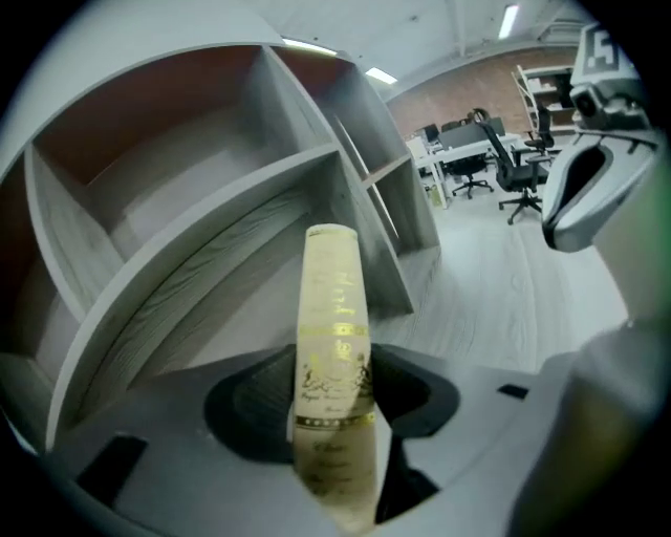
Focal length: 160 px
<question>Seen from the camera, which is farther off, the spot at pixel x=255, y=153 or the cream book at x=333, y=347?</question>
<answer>The spot at pixel x=255, y=153</answer>
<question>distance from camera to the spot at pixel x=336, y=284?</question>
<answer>0.100 metres</answer>
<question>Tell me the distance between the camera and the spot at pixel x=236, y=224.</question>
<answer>0.195 metres</answer>
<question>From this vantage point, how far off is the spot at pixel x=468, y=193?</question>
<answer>1.831 metres</answer>
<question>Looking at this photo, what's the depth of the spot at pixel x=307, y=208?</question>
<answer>0.279 metres</answer>
